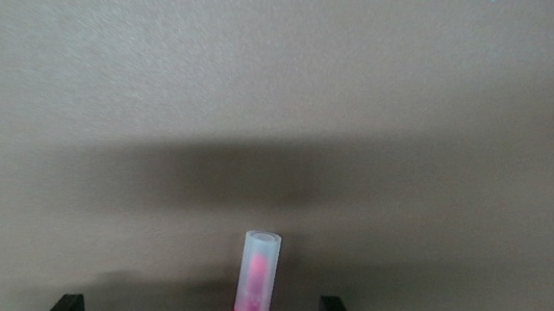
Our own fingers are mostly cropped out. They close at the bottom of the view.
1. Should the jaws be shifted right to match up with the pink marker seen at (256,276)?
Yes
